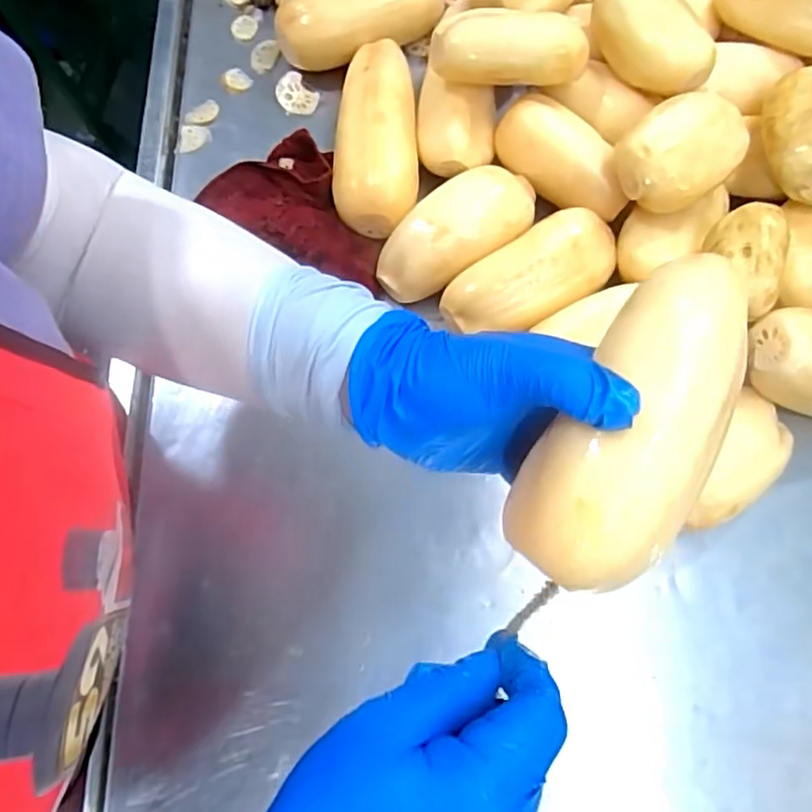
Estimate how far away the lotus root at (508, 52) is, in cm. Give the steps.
Edges: (430, 47), (588, 50)
Actual span ≈ 13.7 cm
Span in the image = √((588 - 430)² + (50 - 47)²) = 158 px
Focal length ≈ 620 px
Distance = focal length × actual span / span in the image = 620 × 13.7 / 158 = 53.8 cm
